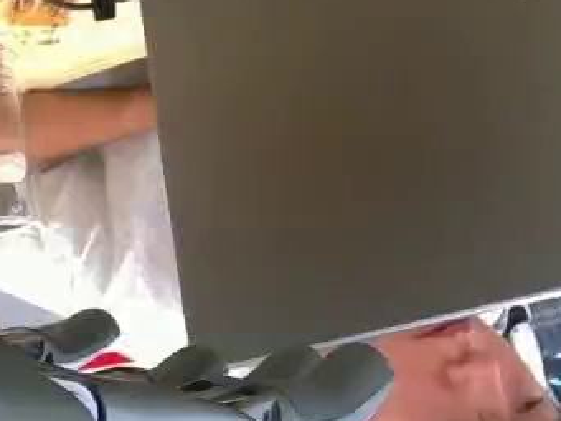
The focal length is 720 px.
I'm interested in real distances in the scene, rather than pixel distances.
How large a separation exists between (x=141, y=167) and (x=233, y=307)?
0.377 m

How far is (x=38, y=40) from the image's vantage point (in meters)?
0.478

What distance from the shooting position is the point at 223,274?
0.836ft

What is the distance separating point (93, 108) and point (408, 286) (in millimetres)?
394

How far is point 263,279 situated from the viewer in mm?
251

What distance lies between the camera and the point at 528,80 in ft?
0.878

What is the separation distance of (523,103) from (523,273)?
0.210ft

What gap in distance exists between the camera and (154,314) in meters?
0.572

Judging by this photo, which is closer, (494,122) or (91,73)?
(494,122)

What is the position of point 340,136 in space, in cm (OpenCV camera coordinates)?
(2.2, -2.8, 27.1)

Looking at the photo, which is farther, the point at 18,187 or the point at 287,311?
the point at 18,187

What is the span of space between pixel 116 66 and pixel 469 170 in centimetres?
36.8

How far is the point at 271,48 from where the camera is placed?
294 mm

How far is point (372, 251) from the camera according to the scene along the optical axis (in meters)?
0.249

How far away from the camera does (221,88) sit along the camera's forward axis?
29.0cm

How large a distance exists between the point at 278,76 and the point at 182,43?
0.157 feet

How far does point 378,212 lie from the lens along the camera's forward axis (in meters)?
0.255

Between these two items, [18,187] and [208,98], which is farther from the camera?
[18,187]

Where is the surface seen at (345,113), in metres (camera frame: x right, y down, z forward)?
(0.024, -0.037, 0.275)

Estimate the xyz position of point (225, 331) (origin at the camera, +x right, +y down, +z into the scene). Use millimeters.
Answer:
(-19, 41, 246)
